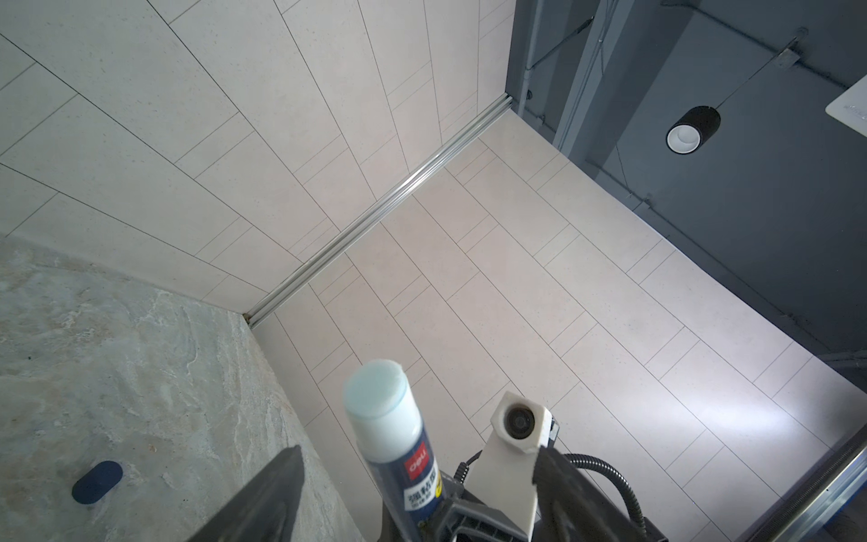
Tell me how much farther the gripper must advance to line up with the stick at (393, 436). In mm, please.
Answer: Approx. 10 millimeters.
